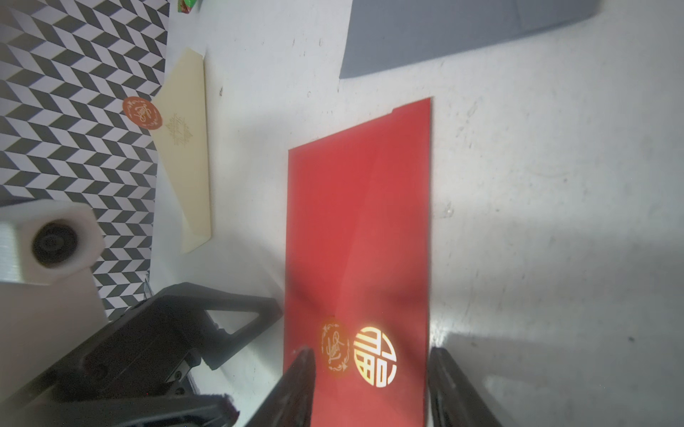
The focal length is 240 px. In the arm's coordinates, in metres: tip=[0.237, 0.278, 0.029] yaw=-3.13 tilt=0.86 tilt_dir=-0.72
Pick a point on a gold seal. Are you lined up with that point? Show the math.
Gold seal: at (376, 362)
Spot straight below the gripper: (387, 342)
Error right in the image ≈ -0.006 m
Error up in the image ≈ -0.011 m
Image right, in the arm's axes = (cos(yaw), sin(yaw)) = (cos(-3.13), sin(-3.13)) = (-1.000, -0.012)
Image up, in the arm's axes = (-sin(yaw), cos(yaw)) = (0.012, -1.000)
Move = error right × image right + error up × image up = -0.006 × (-1.000, -0.012) + (-0.011) × (0.012, -1.000) = (0.006, 0.011) m
Target = tip + move = (0.237, 0.278) + (0.006, 0.011) = (0.243, 0.289) m
Distance to move = √(0.006² + 0.011²) = 0.013 m
Lined up (within 0.02 m)? 0.013 < 0.02, so yes
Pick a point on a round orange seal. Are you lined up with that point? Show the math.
Round orange seal: at (336, 349)
Spot straight below the gripper: (387, 342)
Error right in the image ≈ -0.033 m
Error up in the image ≈ -0.013 m
Image right, in the arm's axes = (cos(yaw), sin(yaw)) = (cos(-3.13), sin(-3.13)) = (-1.000, -0.012)
Image up, in the arm's axes = (-sin(yaw), cos(yaw)) = (0.012, -1.000)
Move = error right × image right + error up × image up = -0.033 × (-1.000, -0.012) + (-0.013) × (0.012, -1.000) = (0.033, 0.013) m
Target = tip + move = (0.237, 0.278) + (0.033, 0.013) = (0.270, 0.291) m
Distance to move = √(0.033² + 0.013²) = 0.035 m
Lined up (within 0.02 m)? 0.035 ≥ 0.02, so no
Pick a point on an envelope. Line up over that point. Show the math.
Envelope: at (179, 138)
Spot straight below the gripper: (387, 342)
Error right in the image ≈ -0.241 m
Error up in the image ≈ 0.141 m
Image right, in the arm's axes = (cos(yaw), sin(yaw)) = (cos(-3.13), sin(-3.13)) = (-1.000, -0.012)
Image up, in the arm's axes = (-sin(yaw), cos(yaw)) = (0.012, -1.000)
Move = error right × image right + error up × image up = -0.241 × (-1.000, -0.012) + 0.141 × (0.012, -1.000) = (0.243, -0.138) m
Target = tip + move = (0.237, 0.278) + (0.243, -0.138) = (0.480, 0.140) m
Distance to move = √(0.243² + (-0.138)²) = 0.279 m
Lined up before moving (within 0.02 m)? 0.279 ≥ 0.02, so no
